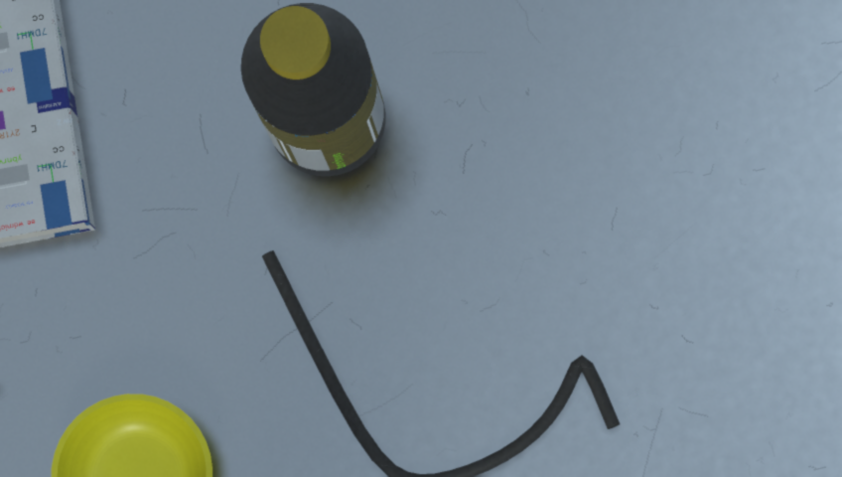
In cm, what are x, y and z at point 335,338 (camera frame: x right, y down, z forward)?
(-4.2, 4.9, 135.5)

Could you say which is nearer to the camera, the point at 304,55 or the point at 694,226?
the point at 304,55

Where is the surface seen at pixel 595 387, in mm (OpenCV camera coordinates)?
(84, 71, 1337)

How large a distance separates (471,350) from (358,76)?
0.167m

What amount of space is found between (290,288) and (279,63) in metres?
0.172

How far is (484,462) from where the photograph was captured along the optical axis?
52.51 inches

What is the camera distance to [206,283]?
136.3 cm

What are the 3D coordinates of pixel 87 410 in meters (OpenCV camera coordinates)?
(-0.160, 0.083, 1.334)

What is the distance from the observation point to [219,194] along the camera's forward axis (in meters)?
1.370

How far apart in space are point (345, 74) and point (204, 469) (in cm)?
21.4

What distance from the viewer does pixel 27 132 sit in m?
1.358

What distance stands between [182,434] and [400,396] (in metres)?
0.107

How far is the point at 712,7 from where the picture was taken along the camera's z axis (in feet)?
4.504

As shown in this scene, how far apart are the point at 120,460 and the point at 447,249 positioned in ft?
0.619

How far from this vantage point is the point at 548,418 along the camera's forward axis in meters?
1.336

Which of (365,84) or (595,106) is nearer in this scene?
(365,84)

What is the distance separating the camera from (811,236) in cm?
135.0

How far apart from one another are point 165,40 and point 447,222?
0.169 meters

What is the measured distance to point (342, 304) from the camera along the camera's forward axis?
1.357 meters

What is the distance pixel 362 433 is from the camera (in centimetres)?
133.9
